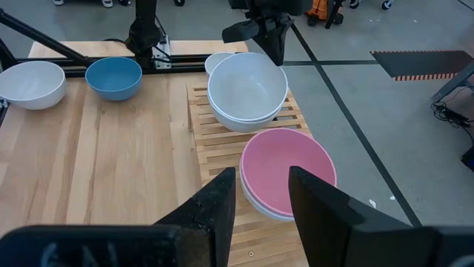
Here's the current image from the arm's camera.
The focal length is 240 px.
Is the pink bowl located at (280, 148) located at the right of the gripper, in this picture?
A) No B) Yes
B)
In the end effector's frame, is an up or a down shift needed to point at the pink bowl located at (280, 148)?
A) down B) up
A)
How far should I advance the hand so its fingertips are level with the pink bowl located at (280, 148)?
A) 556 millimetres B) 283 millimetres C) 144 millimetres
B)
